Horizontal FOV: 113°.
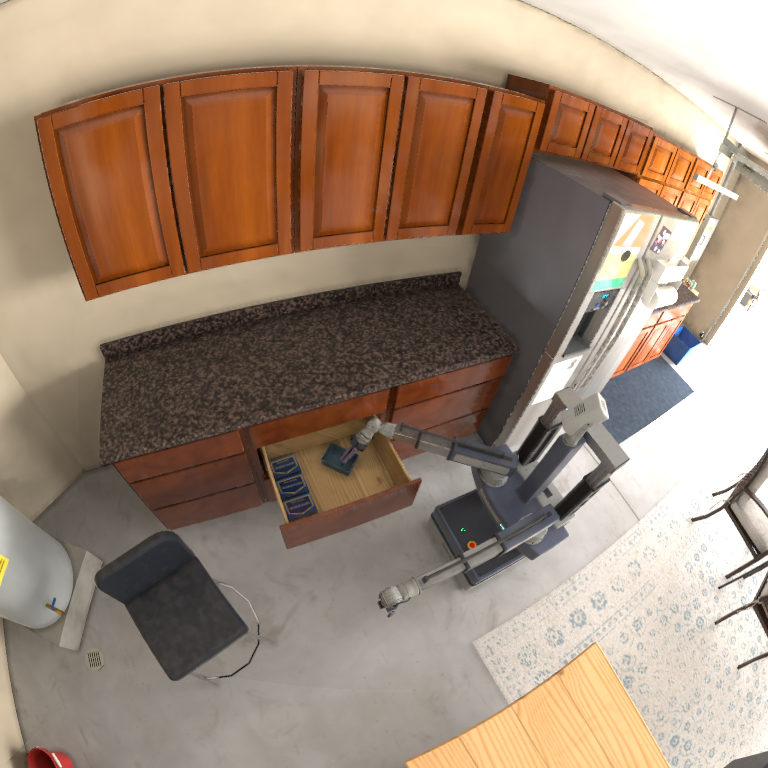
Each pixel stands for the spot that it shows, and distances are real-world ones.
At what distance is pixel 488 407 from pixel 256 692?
220.4cm

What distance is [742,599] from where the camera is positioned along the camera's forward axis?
1.811 metres

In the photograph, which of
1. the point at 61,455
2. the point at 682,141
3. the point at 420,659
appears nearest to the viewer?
the point at 420,659

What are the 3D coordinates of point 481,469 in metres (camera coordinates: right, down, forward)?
(0.483, 0.424, 1.862)

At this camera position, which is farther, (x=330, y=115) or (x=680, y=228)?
(x=680, y=228)

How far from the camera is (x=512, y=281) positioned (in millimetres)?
2012

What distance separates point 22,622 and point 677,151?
487.0 centimetres

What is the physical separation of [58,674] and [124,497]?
4.120 feet

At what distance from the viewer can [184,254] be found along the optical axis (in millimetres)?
1350

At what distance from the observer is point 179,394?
1.559 m

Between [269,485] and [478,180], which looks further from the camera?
[269,485]

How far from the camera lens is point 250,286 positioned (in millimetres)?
1811

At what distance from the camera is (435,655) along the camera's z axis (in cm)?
169.5

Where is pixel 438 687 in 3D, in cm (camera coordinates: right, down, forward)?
(28.1, 156.3, 157.1)

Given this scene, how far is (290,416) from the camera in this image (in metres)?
1.622

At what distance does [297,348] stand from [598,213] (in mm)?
1510

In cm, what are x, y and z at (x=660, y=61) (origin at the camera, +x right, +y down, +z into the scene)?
(155.3, -181.1, 124.6)

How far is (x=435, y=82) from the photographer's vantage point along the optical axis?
44.04 inches

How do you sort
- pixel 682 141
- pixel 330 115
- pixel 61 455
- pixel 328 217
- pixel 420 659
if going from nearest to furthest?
pixel 330 115, pixel 328 217, pixel 420 659, pixel 61 455, pixel 682 141

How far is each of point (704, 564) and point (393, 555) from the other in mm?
2449

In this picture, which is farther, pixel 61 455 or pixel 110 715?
pixel 61 455

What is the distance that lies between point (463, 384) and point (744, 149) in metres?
4.819

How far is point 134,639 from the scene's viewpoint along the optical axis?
1.488 meters
